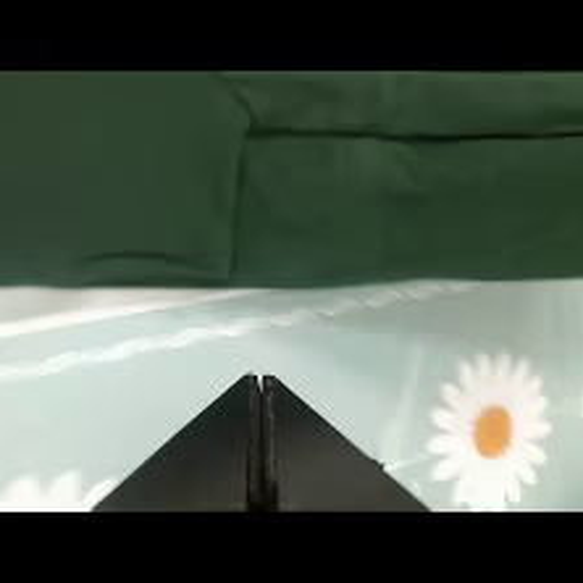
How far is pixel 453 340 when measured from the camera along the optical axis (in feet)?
1.45

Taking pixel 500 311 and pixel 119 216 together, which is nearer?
pixel 119 216

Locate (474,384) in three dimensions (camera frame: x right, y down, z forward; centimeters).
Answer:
(12.9, 6.6, 45.0)

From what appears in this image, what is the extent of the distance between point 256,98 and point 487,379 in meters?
0.25

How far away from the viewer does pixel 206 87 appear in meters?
0.35

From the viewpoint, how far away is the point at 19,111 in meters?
0.31

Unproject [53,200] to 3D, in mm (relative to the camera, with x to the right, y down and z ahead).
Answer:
(-121, -46, 318)

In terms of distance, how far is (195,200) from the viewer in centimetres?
35.3

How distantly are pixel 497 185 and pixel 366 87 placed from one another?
125 millimetres

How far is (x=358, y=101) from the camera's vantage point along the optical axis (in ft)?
1.30

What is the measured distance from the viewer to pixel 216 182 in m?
0.36

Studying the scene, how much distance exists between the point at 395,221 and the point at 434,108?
0.261 ft

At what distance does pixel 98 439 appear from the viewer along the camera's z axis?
328 mm

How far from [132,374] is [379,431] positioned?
168mm

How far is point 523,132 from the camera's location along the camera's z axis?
18.22 inches

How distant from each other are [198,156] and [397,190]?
13.6 cm

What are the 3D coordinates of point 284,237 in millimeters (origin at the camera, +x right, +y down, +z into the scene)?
(-4, -32, 380)

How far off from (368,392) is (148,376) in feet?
0.48

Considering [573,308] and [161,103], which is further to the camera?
[573,308]

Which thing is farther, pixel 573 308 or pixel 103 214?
pixel 573 308

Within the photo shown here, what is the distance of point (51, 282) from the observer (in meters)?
0.32
